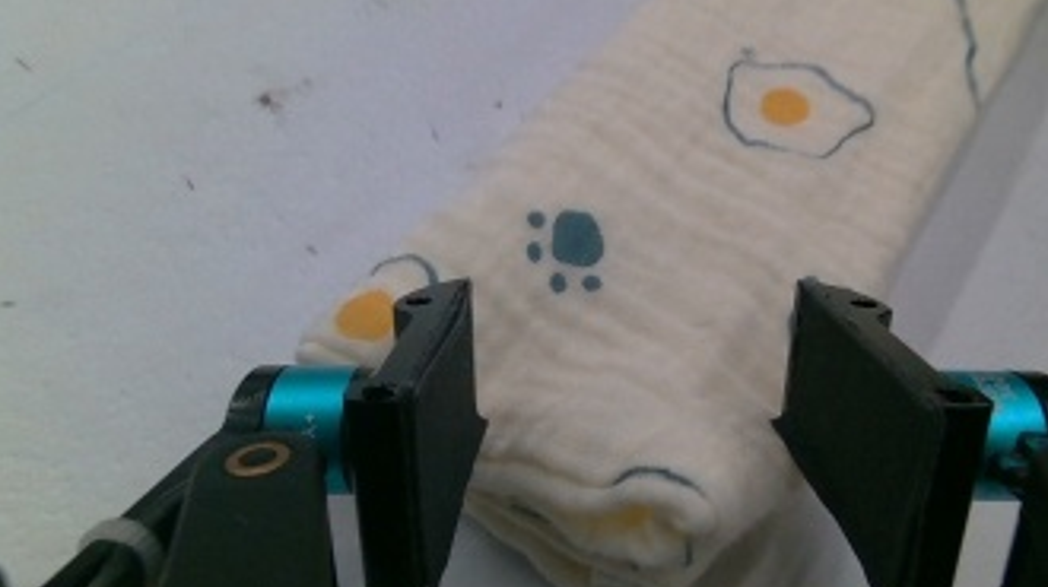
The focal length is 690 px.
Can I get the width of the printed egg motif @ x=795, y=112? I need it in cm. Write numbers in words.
three centimetres
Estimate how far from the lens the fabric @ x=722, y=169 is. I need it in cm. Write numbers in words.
thirteen centimetres
